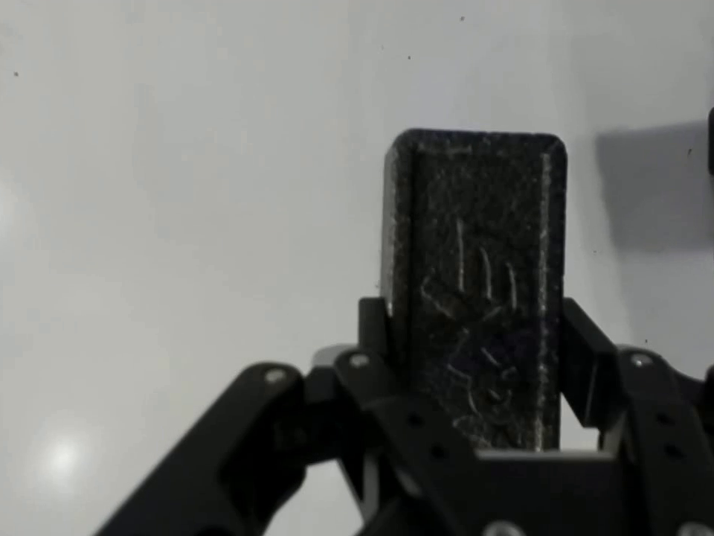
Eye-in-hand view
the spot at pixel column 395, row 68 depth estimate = 0.22 m
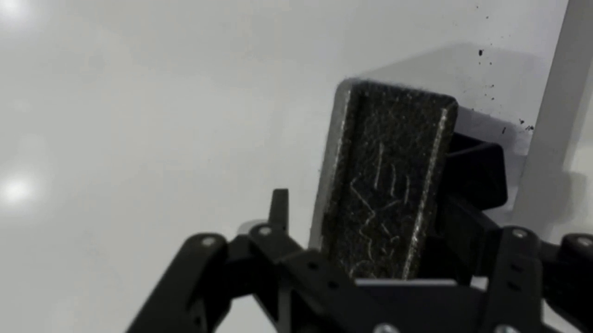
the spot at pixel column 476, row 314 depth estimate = 0.08 m
